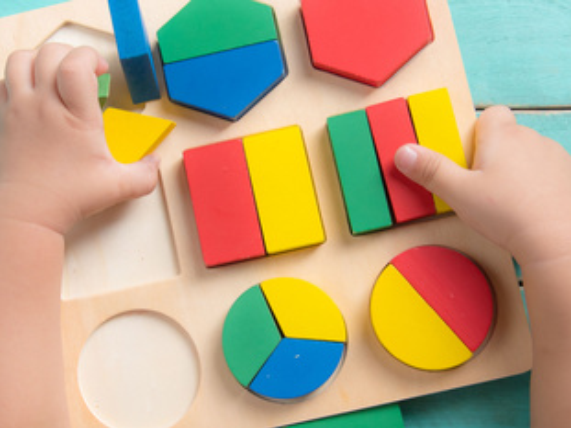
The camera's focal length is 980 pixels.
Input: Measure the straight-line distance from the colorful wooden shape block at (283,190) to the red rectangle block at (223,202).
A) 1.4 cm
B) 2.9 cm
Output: B) 2.9 cm
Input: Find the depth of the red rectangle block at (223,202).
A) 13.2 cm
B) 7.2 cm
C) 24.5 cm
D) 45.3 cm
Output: D) 45.3 cm
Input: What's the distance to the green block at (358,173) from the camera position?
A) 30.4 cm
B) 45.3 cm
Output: B) 45.3 cm
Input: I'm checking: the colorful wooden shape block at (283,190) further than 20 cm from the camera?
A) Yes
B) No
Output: A) Yes
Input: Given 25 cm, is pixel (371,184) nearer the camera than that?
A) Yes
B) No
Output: B) No
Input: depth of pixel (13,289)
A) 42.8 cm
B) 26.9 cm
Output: A) 42.8 cm
